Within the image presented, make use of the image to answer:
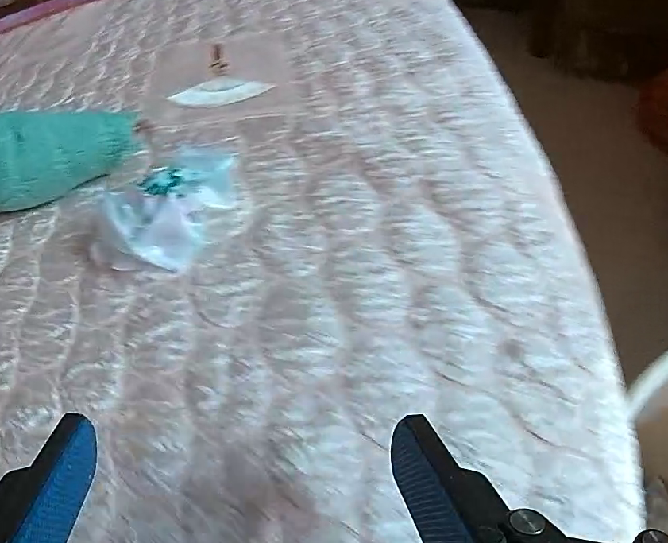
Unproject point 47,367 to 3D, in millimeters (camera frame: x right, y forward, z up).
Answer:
(-116, 172, -39)

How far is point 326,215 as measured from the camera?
0.217m

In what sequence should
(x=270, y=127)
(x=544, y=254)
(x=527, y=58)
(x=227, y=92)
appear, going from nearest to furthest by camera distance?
(x=544, y=254) → (x=270, y=127) → (x=227, y=92) → (x=527, y=58)

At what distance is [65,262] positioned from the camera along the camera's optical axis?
0.210 m

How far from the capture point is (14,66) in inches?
15.87

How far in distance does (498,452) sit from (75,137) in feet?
0.789

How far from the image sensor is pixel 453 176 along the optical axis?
0.750 ft

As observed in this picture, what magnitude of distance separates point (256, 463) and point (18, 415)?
0.099 metres

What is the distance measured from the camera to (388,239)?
206mm

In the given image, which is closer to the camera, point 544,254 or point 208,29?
point 544,254

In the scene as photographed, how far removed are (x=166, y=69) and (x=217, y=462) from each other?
11.68 inches

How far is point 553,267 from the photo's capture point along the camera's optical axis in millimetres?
191

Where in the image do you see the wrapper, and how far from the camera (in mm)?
(161, 218), 192 mm

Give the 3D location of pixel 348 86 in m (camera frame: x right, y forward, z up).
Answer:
(0.012, 0.288, 0.114)

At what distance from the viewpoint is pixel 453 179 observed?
0.227 metres

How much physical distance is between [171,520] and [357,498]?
5.9 centimetres

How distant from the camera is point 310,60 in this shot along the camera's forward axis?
0.316 metres

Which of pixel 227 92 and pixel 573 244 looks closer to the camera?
pixel 573 244
